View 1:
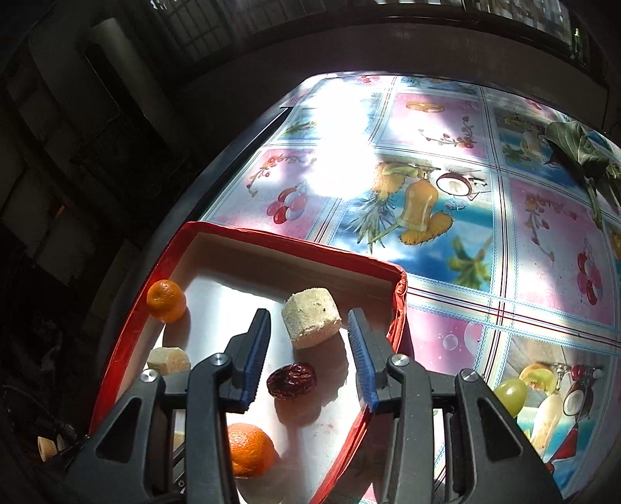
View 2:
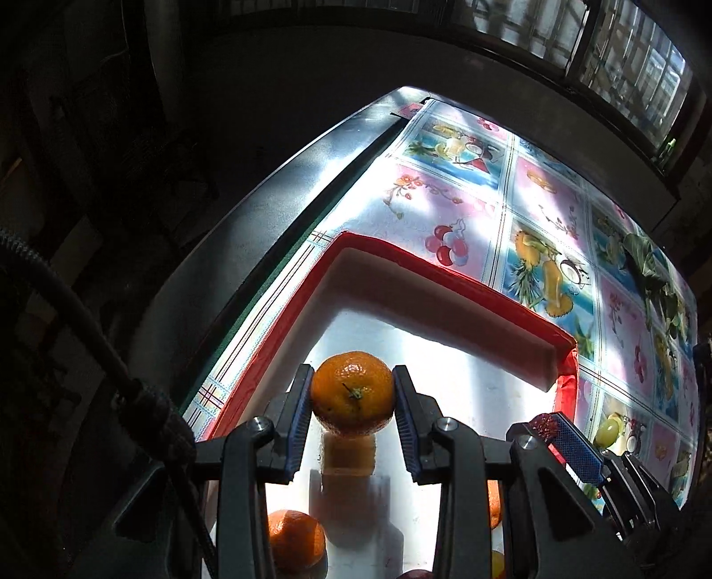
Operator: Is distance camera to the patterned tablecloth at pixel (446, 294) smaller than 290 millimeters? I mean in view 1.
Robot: yes
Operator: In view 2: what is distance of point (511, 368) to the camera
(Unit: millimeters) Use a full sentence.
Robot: The estimated depth of point (511, 368) from the camera is 172 millimeters.
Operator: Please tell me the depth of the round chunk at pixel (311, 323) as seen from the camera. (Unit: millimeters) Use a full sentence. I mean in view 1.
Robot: The camera depth at the round chunk at pixel (311, 323) is 119 millimeters.
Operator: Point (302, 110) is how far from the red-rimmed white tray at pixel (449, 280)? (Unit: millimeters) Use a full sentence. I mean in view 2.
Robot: Point (302, 110) lies at a distance from the red-rimmed white tray at pixel (449, 280) of about 1308 millimeters.
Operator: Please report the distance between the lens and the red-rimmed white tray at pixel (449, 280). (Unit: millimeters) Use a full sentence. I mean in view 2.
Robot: The red-rimmed white tray at pixel (449, 280) appears at a camera distance of 177 millimeters.
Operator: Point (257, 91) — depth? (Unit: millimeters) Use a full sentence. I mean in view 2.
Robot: The camera is separated from point (257, 91) by 1020 millimeters.
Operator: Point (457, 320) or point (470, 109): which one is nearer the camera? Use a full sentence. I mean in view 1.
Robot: Of point (457, 320) and point (470, 109), nearest the camera position is point (457, 320).
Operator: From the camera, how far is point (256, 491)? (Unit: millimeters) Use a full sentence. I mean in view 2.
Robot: From the lens, point (256, 491) is about 53 millimeters away.
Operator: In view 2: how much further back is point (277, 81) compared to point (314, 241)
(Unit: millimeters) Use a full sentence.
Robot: Relative to the camera, point (277, 81) is deeper than point (314, 241) by 743 millimeters.
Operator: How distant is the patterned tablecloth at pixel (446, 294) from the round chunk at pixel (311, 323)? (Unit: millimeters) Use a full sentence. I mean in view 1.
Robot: The 3D distance between the round chunk at pixel (311, 323) and the patterned tablecloth at pixel (446, 294) comes to 88 millimeters.
